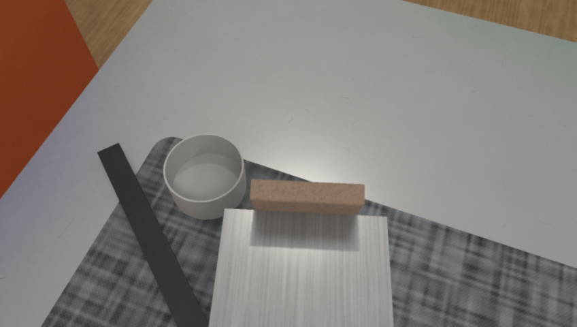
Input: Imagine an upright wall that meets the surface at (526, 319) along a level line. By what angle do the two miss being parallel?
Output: 90 degrees
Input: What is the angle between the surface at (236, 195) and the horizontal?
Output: 90 degrees
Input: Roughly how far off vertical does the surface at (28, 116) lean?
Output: 0 degrees
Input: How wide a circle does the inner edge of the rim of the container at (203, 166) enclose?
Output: 5.7 centimetres
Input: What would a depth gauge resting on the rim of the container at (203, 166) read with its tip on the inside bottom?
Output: 2.8 centimetres
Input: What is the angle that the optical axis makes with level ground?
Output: 59 degrees
